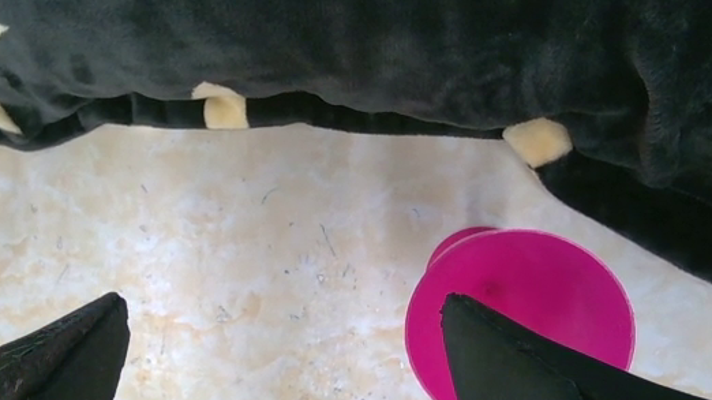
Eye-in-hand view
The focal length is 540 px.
Operator: Looking at the image, how far left or right of the fingertips is the pink bowl at (534, 277)? (Unit: centimetres) Roughly is fine.
Robot: From here, 9 centimetres to the right.
Operator: In the approach direction, what's the distance between the fingertips and the pink bowl at (534, 277)? (Unit: centimetres) Roughly is fine.
Robot: 4 centimetres in the pointing direction.
